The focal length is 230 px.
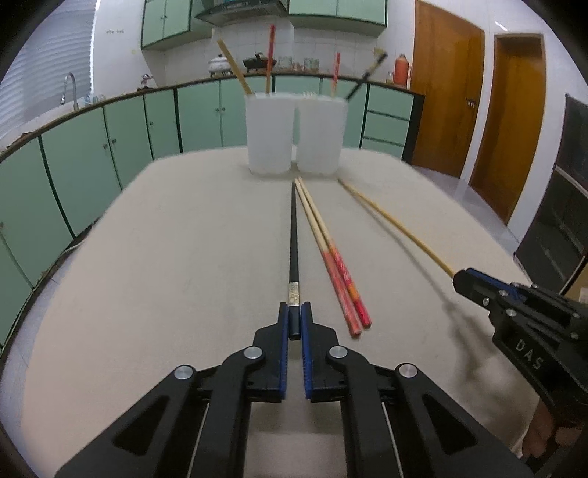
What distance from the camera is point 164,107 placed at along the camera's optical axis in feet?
4.62

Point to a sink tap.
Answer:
[74,94]

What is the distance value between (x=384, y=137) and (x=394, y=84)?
510mm

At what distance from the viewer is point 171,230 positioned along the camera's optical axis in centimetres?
21.7

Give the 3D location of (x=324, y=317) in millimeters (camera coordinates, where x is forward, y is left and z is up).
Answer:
(151, -21, -47)

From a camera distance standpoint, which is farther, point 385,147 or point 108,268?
point 385,147

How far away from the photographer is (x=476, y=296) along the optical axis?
0.12m

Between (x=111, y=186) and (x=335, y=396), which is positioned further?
(x=111, y=186)

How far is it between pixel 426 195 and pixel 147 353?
0.41 meters

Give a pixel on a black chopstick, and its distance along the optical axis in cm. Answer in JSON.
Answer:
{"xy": [293, 235], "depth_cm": 20.6}

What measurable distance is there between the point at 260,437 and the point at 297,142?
368mm

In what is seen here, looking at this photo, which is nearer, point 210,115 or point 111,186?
point 111,186

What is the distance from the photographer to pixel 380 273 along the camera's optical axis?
18.6 cm

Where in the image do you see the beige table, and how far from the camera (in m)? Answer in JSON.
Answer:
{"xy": [165, 257], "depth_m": 0.187}

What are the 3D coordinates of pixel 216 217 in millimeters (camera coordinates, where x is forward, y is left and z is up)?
(238, 86, 36)

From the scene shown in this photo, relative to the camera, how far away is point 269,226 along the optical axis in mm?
228

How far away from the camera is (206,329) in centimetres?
13.8

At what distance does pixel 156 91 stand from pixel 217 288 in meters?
2.02

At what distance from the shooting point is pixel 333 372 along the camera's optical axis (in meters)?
0.07

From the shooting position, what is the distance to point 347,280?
6.72 inches
